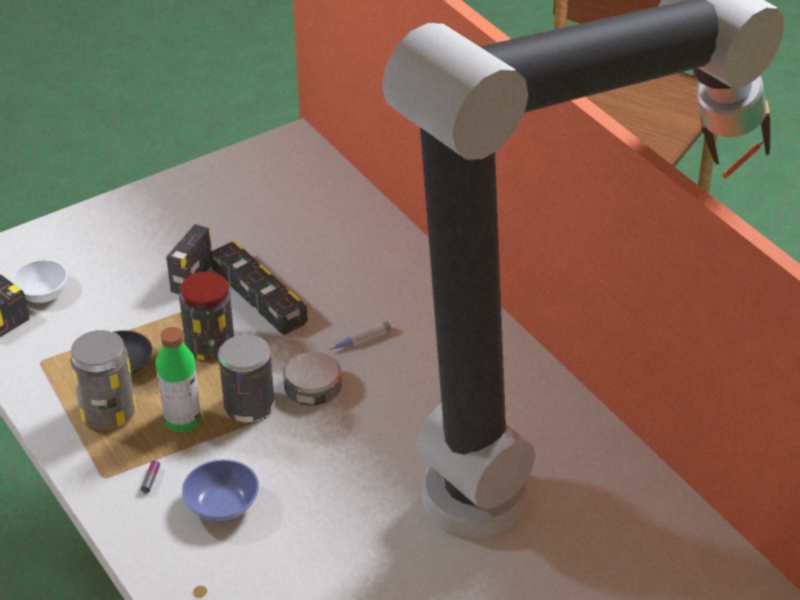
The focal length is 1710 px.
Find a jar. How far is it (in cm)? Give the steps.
Location: (102, 379)
Opposite edges: (94, 330), (110, 428)
Span in pixels = sqrt((110 - 94)**2 + (428 - 330)**2) = 99 px
Actual span ~ 14.3 cm
Depth = focal length * actual span / span in pixels = 1710 * 14.3 / 99 = 247.0 cm
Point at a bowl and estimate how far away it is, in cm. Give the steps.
Location: (41, 279)
Opposite edges: (24, 292), (61, 263)
Span in pixels = sqrt((61 - 24)**2 + (292 - 263)**2) = 47 px
Actual span ~ 7.3 cm
Depth = focal length * actual span / span in pixels = 1710 * 7.3 / 47 = 265.6 cm
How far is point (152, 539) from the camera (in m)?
2.297
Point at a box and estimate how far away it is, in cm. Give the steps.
Location: (189, 256)
Opposite edges: (169, 283), (209, 236)
Span in pixels = sqrt((209 - 169)**2 + (283 - 236)**2) = 62 px
Actual span ~ 9.8 cm
Depth = focal length * actual span / span in pixels = 1710 * 9.8 / 62 = 270.3 cm
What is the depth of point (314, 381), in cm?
247.1
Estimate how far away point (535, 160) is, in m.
2.386
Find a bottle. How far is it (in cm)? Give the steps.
Location: (177, 382)
Opposite edges: (159, 381), (195, 376)
Span in pixels = sqrt((195 - 159)**2 + (381 - 376)**2) = 36 px
Actual span ~ 5.0 cm
Depth = focal length * actual span / span in pixels = 1710 * 5.0 / 36 = 237.5 cm
